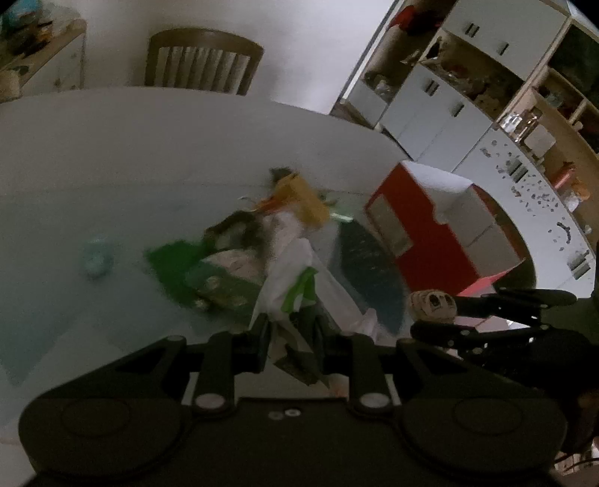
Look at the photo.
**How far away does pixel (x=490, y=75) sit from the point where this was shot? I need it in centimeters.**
158.2 centimeters

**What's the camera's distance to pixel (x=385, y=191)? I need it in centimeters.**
39.4 centimeters

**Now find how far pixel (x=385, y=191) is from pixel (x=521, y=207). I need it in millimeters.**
1733 millimeters

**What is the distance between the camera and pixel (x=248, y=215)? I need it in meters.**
0.326 meters

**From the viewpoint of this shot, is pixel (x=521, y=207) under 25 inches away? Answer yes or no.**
No

